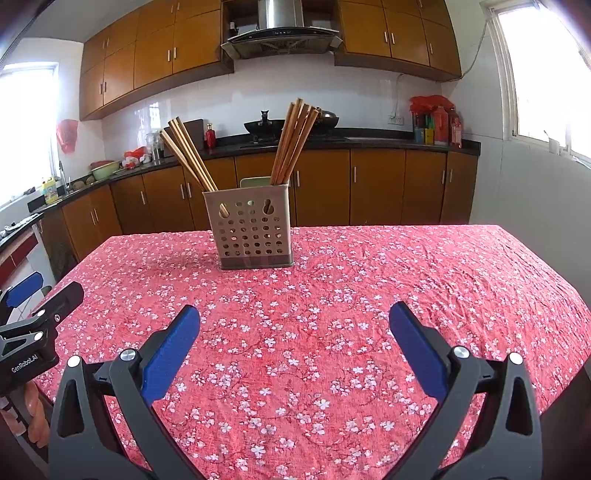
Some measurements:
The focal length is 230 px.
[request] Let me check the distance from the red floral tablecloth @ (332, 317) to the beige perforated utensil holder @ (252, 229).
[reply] ~18 cm
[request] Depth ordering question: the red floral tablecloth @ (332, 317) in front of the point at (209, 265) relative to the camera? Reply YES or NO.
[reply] YES
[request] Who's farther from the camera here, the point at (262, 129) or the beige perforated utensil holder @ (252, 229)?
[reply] the point at (262, 129)
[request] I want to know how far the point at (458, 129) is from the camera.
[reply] ~135 cm
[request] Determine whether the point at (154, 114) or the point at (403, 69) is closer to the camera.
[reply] the point at (403, 69)
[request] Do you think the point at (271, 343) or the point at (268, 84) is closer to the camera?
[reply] the point at (271, 343)
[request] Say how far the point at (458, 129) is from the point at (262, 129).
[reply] ~158 cm
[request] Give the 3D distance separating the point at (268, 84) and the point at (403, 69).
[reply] ~123 cm
